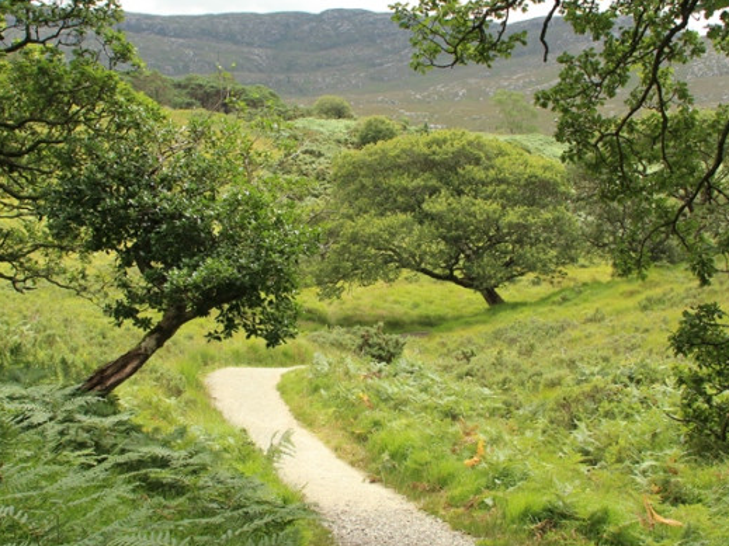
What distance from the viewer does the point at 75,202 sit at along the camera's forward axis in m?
9.29

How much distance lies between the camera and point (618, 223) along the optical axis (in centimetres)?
4216

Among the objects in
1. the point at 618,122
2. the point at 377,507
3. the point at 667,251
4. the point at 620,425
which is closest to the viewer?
the point at 618,122

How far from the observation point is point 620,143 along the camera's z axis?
800 centimetres

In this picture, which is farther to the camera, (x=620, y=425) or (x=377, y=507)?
(x=620, y=425)

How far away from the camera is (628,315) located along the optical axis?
3269cm

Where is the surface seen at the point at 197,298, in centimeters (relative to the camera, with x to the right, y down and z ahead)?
(-221, 34, 899)

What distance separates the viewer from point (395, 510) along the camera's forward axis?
11.2m

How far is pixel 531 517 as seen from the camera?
975 cm

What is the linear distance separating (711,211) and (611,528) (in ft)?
13.6

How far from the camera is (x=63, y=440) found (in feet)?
20.6

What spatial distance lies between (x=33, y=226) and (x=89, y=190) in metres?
4.41

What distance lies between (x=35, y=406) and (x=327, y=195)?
46495 millimetres

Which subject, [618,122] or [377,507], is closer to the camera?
[618,122]

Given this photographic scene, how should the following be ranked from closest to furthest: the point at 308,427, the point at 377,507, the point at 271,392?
the point at 377,507, the point at 308,427, the point at 271,392

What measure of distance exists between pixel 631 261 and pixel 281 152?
6.17 meters

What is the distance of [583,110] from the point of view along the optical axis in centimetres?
809

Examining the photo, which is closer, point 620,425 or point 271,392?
point 620,425

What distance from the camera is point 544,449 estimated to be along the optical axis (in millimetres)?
13866

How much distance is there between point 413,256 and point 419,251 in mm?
522

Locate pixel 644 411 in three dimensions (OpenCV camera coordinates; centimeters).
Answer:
(580, 294, 1531)

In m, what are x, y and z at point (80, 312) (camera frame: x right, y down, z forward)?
(-12.19, 1.69, 28.75)

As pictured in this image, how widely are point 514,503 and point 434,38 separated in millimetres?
6311
